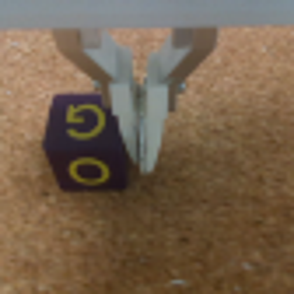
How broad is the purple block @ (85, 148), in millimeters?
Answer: 33 mm
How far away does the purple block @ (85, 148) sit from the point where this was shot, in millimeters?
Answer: 156 mm
